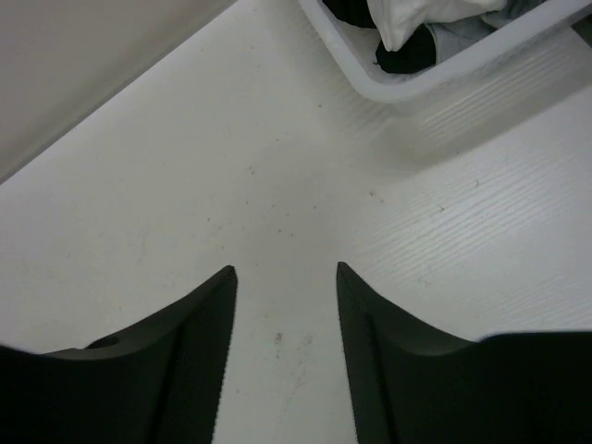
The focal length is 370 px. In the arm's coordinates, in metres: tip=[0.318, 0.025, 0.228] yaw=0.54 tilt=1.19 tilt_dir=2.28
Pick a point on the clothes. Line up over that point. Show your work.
Clothes: pixel (407, 18)
Where the gripper would land: (384, 304)
Error right in the picture ≈ 0.053 m
Error up in the picture ≈ 0.239 m
Picture right, in the arm's axes = (cos(yaw), sin(yaw)) = (cos(0.54), sin(0.54)) = (0.858, 0.514)
Picture up, in the arm's axes = (-sin(yaw), cos(yaw)) = (-0.514, 0.858)
Move = error right × picture right + error up × picture up = 0.053 × (0.858, 0.514) + 0.239 × (-0.514, 0.858) = (-0.077, 0.232) m
New position = tip + move = (0.318, 0.025) + (-0.077, 0.232) = (0.241, 0.257) m
Distance to move = √((-0.077)² + 0.232²) = 0.244 m
Lined up to begin with (within 0.02 m)? 0.244 ≥ 0.02, so no
